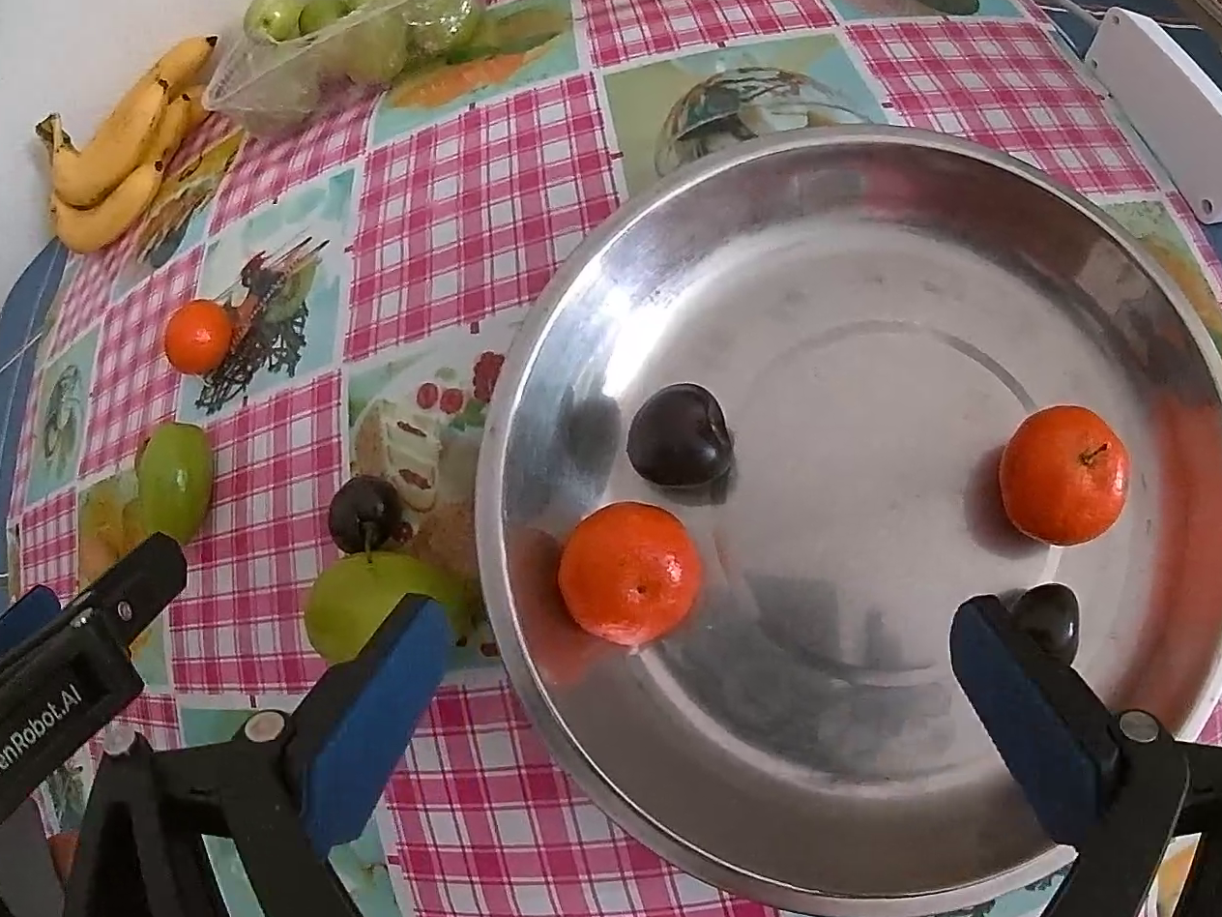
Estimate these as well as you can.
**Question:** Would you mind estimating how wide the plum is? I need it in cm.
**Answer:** Around 3.0 cm

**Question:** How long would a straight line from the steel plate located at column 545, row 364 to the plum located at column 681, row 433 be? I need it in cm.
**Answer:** Around 4.3 cm

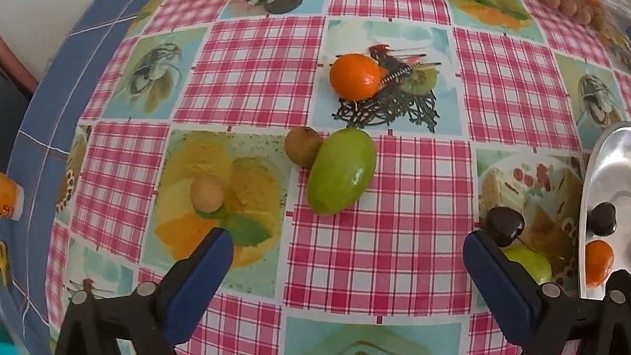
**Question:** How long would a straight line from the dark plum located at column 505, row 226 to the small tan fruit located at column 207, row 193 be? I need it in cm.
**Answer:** Around 19.3 cm

